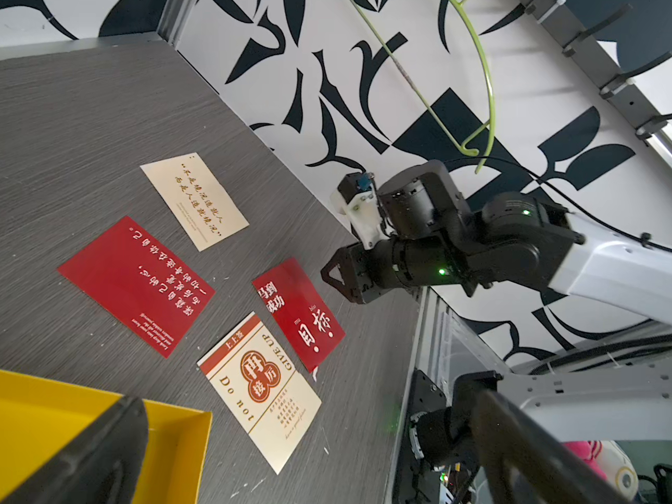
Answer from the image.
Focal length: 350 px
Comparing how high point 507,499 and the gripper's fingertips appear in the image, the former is lower.
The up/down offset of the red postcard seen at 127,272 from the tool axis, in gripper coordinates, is 14.4 cm down.
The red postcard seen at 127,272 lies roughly 36.5 cm from the fingertips.
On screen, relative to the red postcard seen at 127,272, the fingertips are lower.
